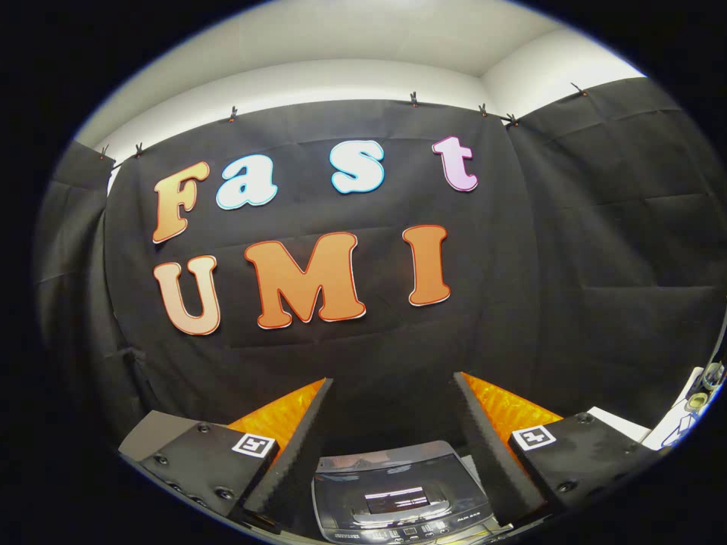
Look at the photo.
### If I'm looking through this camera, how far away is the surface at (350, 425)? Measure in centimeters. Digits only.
79.5

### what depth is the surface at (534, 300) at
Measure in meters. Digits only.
0.975

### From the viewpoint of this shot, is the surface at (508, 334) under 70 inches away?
Yes

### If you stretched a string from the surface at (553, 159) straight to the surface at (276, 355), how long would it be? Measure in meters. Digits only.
1.581

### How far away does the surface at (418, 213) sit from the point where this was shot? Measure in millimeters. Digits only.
889

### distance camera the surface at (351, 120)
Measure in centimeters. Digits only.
83.0

